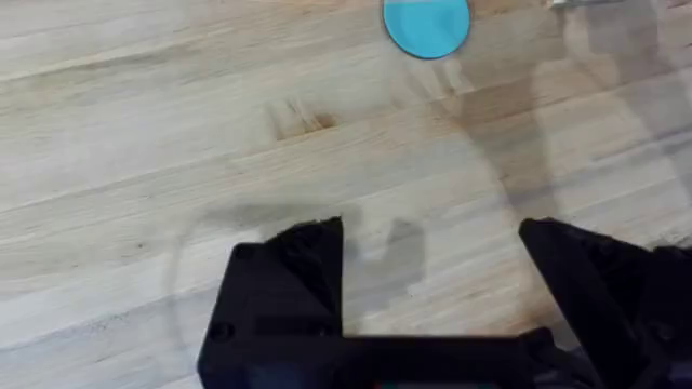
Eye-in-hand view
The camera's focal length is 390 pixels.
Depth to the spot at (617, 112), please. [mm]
549 millimeters
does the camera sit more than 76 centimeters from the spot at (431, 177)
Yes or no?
No
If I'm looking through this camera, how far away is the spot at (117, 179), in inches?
17.2 inches
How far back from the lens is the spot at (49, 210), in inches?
16.7 inches
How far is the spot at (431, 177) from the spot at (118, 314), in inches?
15.5 inches
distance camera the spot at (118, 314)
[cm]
42.7 centimeters
